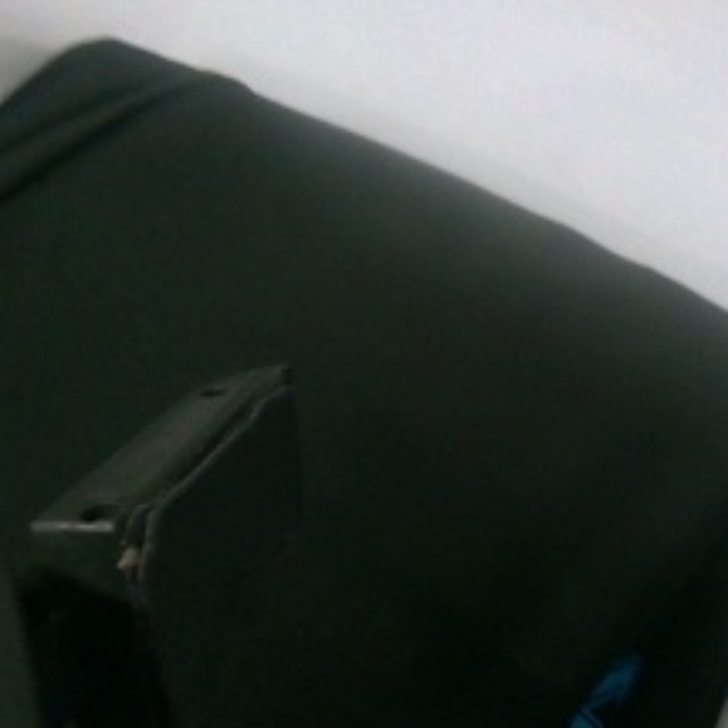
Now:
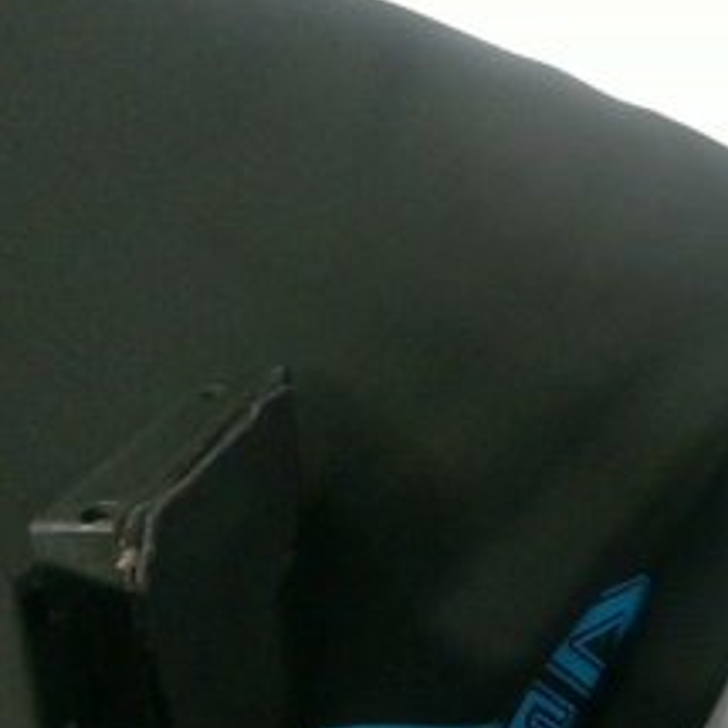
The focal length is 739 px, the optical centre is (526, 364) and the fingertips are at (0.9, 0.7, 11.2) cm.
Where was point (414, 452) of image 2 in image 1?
[414, 528]
